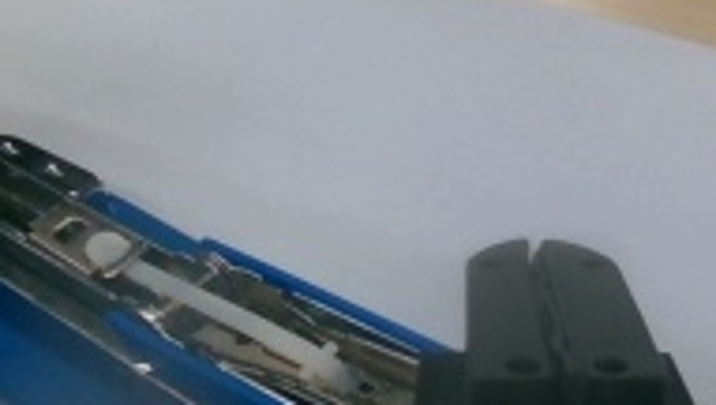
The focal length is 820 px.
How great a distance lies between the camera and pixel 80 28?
30.7cm

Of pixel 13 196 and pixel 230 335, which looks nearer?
pixel 230 335

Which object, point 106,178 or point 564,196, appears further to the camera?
point 106,178

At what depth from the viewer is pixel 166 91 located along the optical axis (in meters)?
0.268

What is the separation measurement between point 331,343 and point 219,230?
3.33 inches

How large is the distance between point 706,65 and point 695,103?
0.024m

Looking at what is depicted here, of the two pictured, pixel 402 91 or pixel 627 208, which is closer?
pixel 627 208

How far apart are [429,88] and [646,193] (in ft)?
0.261

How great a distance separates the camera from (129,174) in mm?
235

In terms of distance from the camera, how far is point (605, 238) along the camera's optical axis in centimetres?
19.5

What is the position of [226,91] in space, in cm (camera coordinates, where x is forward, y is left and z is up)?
(26.5, 4.0, 3.4)

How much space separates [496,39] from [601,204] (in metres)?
0.092

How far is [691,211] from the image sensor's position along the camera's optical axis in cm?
20.0

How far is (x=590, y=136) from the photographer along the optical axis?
0.753ft

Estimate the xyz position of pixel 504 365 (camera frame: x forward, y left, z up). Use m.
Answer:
(0.078, -0.014, -0.016)

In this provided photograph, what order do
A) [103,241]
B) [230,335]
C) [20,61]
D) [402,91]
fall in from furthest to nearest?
[20,61] > [402,91] > [103,241] > [230,335]

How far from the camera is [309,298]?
0.144 meters

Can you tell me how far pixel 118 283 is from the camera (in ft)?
0.506

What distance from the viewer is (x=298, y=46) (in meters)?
0.283

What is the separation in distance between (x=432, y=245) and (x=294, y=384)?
0.078 meters

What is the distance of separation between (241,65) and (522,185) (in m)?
0.110

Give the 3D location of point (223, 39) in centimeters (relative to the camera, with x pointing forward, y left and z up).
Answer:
(29.2, 4.5, 5.5)

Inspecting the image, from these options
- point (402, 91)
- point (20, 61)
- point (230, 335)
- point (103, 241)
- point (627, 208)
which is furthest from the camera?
point (20, 61)
